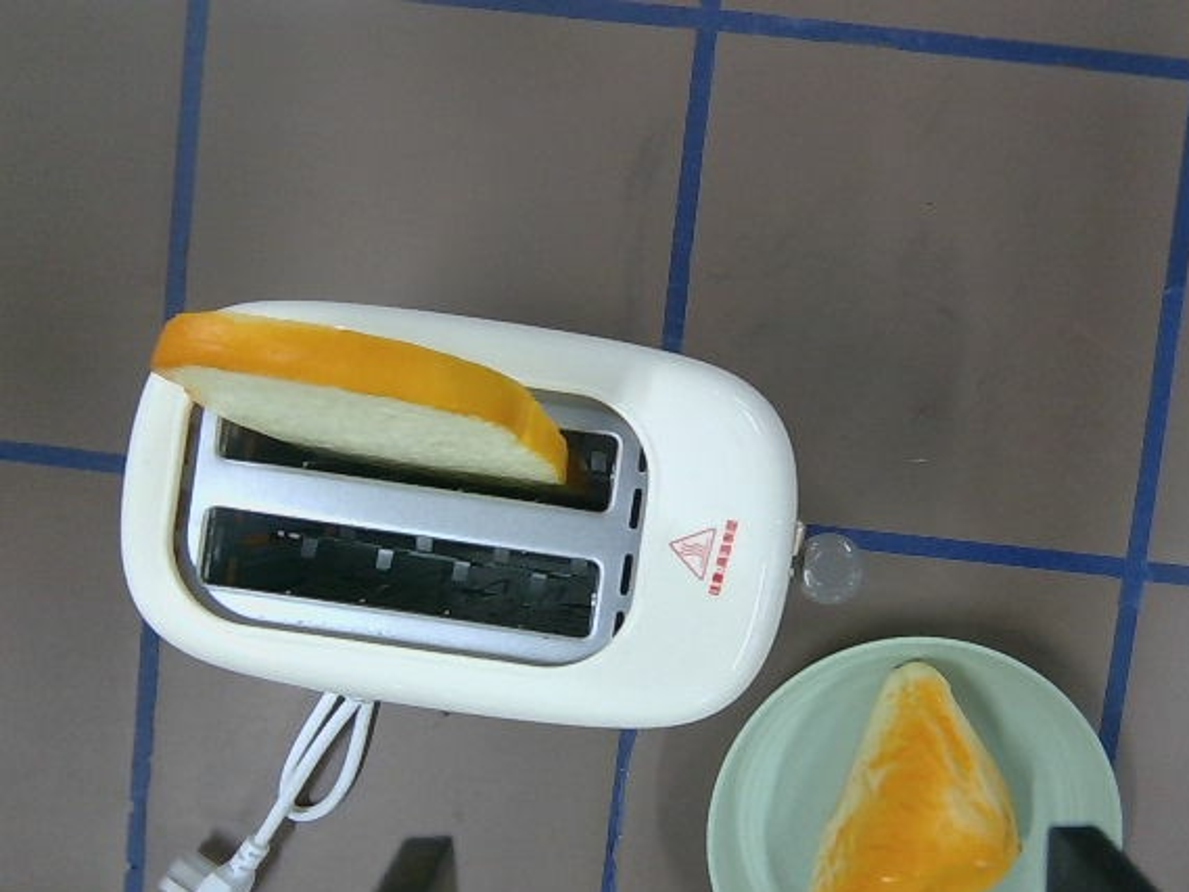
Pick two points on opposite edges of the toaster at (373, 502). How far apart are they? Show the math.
Real span ≈ 22.0 cm
Endpoints: (125, 469), (792, 559)
Apparent span = √((792 - 125)² + (559 - 469)²) = 673 px
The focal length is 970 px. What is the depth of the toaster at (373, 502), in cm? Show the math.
Depth = focal length × real span / apparent span = 970 × 22.0 / 673 = 31.7 cm
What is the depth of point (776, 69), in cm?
46.2
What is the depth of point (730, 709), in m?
0.487
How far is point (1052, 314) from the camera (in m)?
0.470
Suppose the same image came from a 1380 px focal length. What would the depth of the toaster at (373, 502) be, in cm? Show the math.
Depth = focal length × real span / apparent span = 1380 × 22.0 / 673 = 45.1 cm
